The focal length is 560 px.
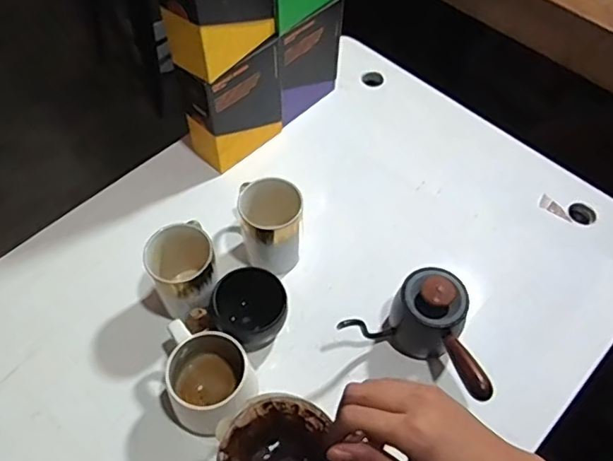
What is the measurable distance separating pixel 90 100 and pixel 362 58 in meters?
1.405

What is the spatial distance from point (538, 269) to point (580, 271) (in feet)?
0.162

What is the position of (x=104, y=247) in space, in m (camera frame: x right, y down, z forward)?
(-0.252, 0.022, 0.693)

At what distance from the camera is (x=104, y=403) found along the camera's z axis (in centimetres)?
59.6

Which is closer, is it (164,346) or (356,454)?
(356,454)

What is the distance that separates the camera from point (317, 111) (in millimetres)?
824

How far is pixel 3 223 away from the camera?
200.0 cm

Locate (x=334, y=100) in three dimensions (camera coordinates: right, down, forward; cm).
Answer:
(4.3, -19.9, 84.7)

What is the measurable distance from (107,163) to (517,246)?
168.3 cm

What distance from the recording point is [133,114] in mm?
2009

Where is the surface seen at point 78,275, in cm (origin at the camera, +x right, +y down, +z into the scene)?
(-27.8, 5.5, 67.6)

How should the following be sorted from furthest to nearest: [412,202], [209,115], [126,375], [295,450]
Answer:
[412,202] > [209,115] > [126,375] > [295,450]

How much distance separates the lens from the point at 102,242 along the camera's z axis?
696 mm

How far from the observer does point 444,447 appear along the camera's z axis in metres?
0.345

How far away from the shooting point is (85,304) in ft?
2.155

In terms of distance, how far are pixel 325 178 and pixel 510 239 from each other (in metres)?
0.260

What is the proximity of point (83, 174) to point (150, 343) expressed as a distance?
1.585 metres

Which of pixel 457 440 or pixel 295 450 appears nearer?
pixel 457 440

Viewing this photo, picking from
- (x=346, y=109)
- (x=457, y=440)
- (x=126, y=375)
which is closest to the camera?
(x=457, y=440)

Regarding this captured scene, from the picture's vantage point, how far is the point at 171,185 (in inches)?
29.15

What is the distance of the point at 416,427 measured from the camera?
0.346 m

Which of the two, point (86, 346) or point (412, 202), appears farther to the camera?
point (412, 202)

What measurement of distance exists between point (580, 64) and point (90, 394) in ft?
2.463
